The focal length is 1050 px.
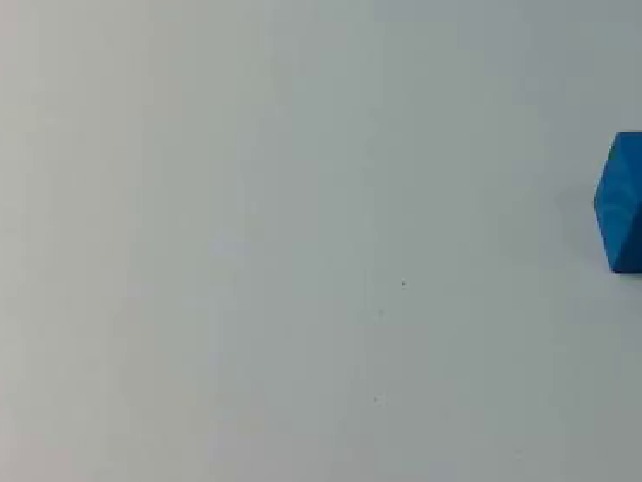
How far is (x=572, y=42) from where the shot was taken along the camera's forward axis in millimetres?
643

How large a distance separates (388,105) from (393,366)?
7.10 inches

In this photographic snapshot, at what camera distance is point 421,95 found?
605 mm

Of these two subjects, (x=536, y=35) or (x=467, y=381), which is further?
(x=536, y=35)

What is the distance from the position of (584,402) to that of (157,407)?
7.46 inches

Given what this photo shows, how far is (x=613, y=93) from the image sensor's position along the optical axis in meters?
0.612

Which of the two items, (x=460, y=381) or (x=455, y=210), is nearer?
(x=460, y=381)

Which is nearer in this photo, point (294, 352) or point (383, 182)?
point (294, 352)

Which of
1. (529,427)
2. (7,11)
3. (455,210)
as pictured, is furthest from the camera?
(7,11)

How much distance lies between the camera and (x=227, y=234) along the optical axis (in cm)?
52.9

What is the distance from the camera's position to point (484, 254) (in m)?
0.525

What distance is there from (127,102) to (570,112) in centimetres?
25.0

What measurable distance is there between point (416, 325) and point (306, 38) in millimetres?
222

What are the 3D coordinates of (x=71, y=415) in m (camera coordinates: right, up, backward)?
(-0.107, -0.075, -0.456)

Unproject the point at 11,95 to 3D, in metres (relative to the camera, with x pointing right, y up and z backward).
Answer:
(-0.171, 0.081, -0.594)

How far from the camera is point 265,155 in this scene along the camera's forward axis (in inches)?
22.37

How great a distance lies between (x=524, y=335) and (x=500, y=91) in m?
0.176

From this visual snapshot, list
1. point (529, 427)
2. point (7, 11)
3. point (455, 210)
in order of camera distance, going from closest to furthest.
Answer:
point (529, 427), point (455, 210), point (7, 11)

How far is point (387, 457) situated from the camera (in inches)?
17.57

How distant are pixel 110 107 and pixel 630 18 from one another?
0.326m

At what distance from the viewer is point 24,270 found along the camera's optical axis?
510 mm

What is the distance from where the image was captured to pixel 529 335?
0.492 metres

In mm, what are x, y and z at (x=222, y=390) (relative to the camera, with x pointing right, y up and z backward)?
(-44, -66, -467)
